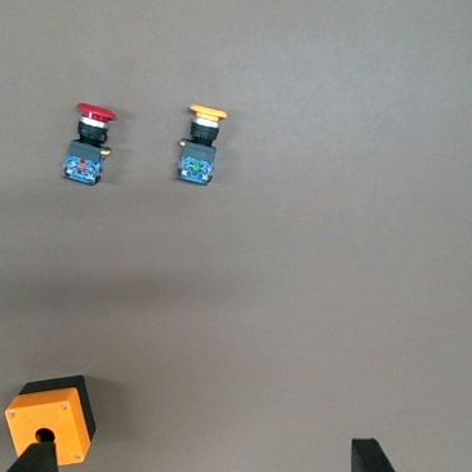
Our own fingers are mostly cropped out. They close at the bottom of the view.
fingertips to the red-capped button, forward component along the gripper's axis only?
a) 219 mm
b) 356 mm
b) 356 mm

How far above or below the gripper's pointing line does the red-capped button sit in the in-hand camera?
a) up by 176 mm
b) down by 176 mm
a) up by 176 mm

What's the sideways correction so the jaws line up with the red-capped button?
a) left by 133 mm
b) right by 133 mm
a) left by 133 mm

